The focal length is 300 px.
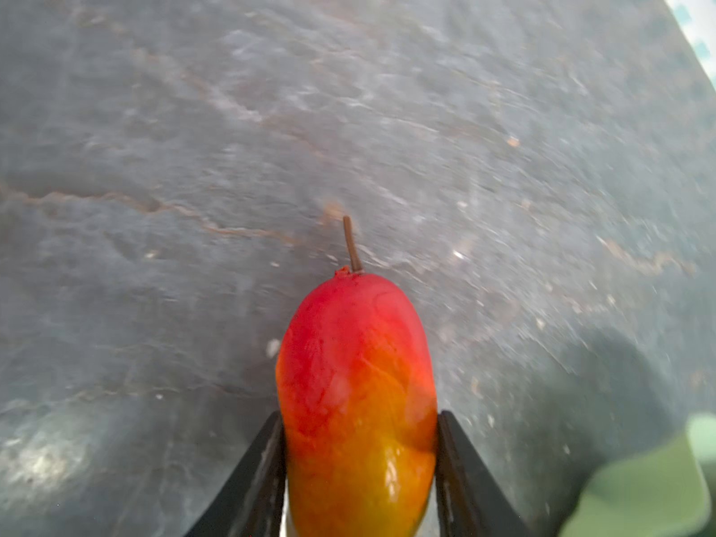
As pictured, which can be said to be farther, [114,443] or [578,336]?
[578,336]

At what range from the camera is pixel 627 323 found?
0.805ft

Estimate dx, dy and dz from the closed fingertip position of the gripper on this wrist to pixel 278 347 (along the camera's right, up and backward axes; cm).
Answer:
(-3.1, 1.8, -2.8)

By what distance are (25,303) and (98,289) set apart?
0.018m

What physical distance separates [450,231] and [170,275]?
0.450 feet

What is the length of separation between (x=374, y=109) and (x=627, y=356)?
0.264 m

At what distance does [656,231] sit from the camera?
28.4cm

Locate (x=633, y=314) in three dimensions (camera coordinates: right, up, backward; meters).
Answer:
(0.229, -0.036, -0.251)

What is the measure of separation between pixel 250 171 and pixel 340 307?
0.071 metres

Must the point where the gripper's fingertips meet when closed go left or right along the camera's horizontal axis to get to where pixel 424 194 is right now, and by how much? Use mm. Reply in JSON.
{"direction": "right", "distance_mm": 38}

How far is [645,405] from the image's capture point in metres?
0.245

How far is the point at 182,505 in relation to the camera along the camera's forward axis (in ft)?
0.343

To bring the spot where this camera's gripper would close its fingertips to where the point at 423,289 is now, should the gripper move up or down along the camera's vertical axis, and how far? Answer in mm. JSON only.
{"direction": "up", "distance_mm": 38}

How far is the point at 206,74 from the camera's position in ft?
0.393

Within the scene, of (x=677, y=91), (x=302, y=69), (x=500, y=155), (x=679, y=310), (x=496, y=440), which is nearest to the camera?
(x=302, y=69)

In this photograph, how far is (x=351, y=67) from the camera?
150mm

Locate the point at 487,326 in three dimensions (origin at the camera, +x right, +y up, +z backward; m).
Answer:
(0.076, -0.032, -0.176)

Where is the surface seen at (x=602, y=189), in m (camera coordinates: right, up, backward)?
(0.202, 0.061, -0.247)

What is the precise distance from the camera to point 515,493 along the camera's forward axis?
0.173 m

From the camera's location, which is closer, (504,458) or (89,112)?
(89,112)

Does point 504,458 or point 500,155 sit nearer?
point 504,458

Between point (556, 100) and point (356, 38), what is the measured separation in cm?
17.2

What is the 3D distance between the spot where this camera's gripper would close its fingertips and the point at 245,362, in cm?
5.0

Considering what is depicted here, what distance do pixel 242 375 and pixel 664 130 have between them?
0.454 m

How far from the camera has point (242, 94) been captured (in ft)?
0.412

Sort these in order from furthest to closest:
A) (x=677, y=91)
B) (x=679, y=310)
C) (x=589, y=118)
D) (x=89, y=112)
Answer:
(x=677, y=91), (x=679, y=310), (x=589, y=118), (x=89, y=112)

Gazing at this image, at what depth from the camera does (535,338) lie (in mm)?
194
